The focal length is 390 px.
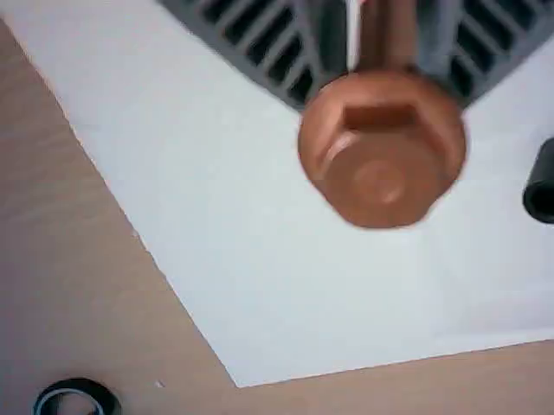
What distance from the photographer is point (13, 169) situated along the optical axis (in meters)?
0.253

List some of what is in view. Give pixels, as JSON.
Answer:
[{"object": "copper bolt", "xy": [381, 156]}]

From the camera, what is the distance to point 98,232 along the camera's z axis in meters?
0.266

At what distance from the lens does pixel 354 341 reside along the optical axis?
263 millimetres

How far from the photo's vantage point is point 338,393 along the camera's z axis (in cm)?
27.3

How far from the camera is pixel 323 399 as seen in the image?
271 millimetres

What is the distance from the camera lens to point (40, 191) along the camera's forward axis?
257 millimetres

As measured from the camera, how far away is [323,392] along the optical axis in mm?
272

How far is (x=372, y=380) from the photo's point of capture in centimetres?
27.1
